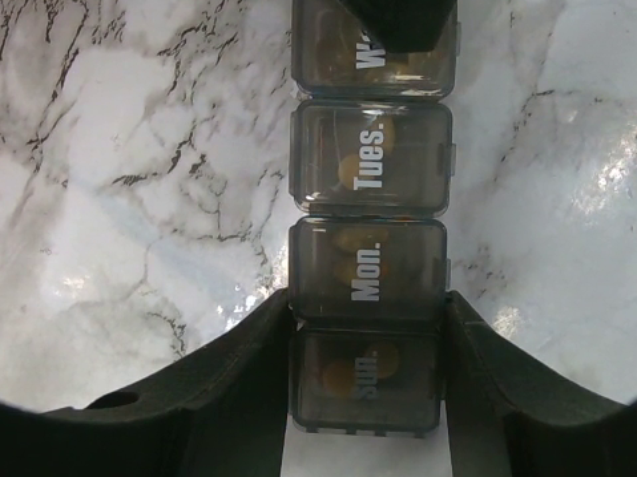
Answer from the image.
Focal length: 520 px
Q: Is the pill box at <366, 158>'s width under 5 centimetres? (Y/N)
A: Y
Q: Need the pill box at <366, 158>'s length. Report lengths in centimetres.
A: 4.1 centimetres
Q: Camera distance of the pill box at <366, 158>? Report lengths in centimetres.
A: 12.8 centimetres
